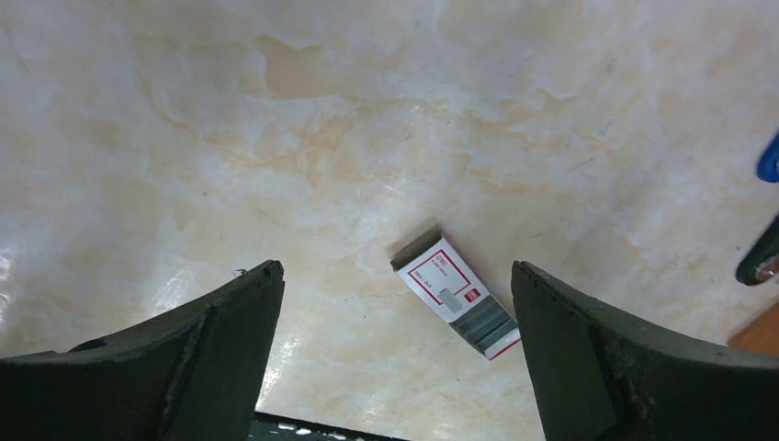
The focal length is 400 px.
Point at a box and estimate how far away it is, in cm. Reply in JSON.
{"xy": [428, 265], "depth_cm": 25.1}
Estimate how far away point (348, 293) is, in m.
0.269
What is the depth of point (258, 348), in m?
0.124
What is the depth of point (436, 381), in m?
0.336
